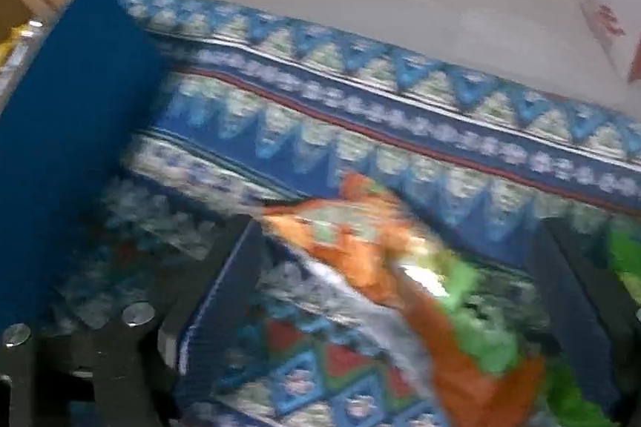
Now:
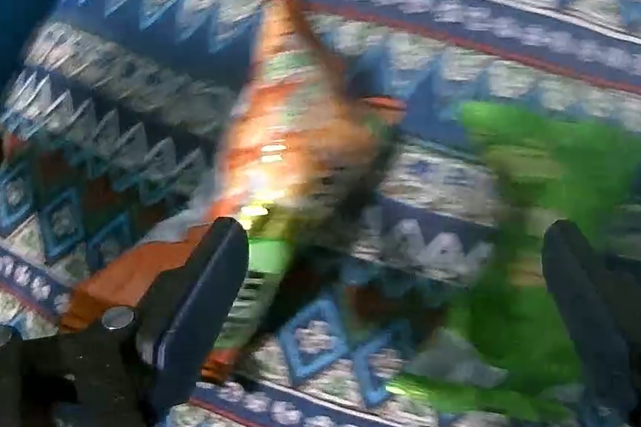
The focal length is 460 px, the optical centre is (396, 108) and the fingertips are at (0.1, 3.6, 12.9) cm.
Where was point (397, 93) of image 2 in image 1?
[452, 217]
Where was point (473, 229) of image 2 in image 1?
[518, 330]
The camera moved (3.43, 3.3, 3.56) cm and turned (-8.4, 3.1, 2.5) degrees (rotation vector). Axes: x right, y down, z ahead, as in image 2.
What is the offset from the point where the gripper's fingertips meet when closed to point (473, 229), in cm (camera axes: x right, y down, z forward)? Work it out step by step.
Same point in image 1: (518, 330)
Lens distortion: too large to triangulate
Depth by eye ≈ 20.3 cm
Right of the camera ≈ 3.5 cm
Down from the camera ≈ 5.5 cm
Offset = (right, down, depth) − fingertips = (3.5, 5.5, 20.3) − (0.1, 3.6, 12.9) = (3.4, 1.9, 7.4) cm
Would closing now pinch that exact spot? no
